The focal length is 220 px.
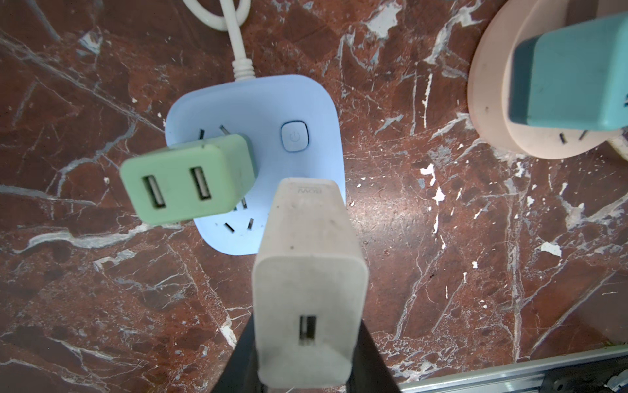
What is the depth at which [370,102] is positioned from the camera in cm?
15.0

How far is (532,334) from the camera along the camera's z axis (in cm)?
24.6

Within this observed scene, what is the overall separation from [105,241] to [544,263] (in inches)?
15.25

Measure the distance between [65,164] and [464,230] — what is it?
308mm

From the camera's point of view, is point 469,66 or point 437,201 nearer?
point 469,66

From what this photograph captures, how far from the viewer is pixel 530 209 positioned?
0.190m

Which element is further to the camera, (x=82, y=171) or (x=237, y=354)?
(x=82, y=171)

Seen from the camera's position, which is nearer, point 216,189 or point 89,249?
point 216,189

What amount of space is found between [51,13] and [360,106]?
18.4cm

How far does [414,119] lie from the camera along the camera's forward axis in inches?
6.16

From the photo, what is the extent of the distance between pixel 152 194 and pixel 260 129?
60 millimetres

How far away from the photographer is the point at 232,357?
0.220 ft

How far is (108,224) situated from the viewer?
167mm

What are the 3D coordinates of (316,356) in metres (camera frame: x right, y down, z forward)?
(0.001, 0.047, 0.069)

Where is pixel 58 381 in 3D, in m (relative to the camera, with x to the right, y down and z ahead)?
(-0.252, 0.171, 0.217)

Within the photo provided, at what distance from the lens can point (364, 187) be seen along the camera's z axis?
0.563 feet

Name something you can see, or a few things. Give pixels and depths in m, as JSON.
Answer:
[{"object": "blue power strip", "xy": [258, 102], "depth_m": 0.118}, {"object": "white plug", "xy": [307, 272], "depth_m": 0.058}, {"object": "green adapter", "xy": [190, 180], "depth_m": 0.083}]

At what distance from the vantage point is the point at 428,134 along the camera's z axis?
6.35 inches
